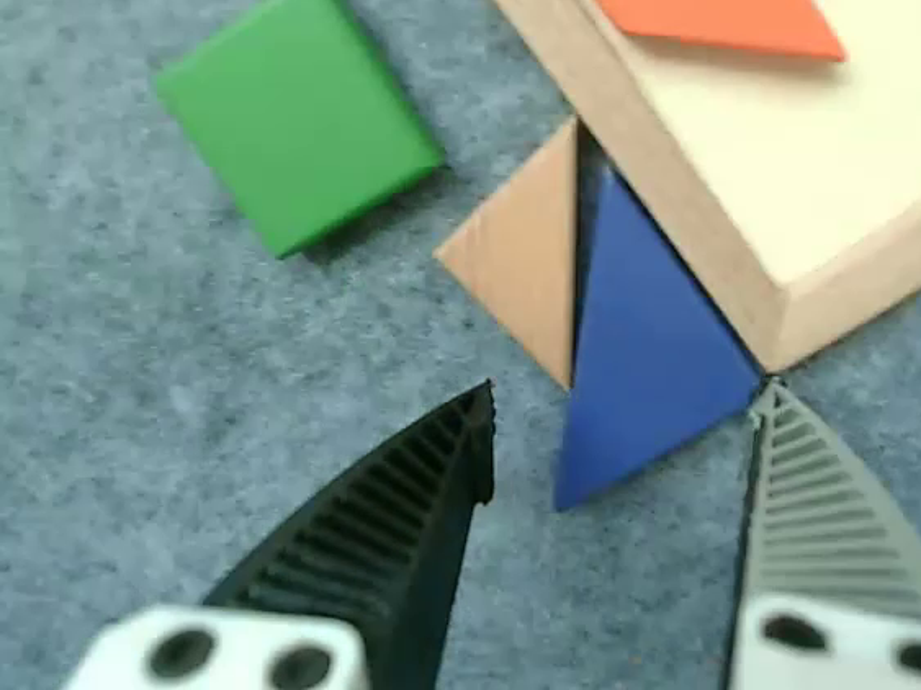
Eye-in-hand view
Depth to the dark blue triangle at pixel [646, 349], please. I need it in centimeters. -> 12.9cm.
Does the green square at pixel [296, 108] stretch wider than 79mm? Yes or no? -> No.
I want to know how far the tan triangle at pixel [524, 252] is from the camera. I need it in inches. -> 5.0in.
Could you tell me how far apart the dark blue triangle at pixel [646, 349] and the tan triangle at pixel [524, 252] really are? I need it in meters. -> 0.027m.
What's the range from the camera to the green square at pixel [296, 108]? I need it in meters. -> 0.121m.
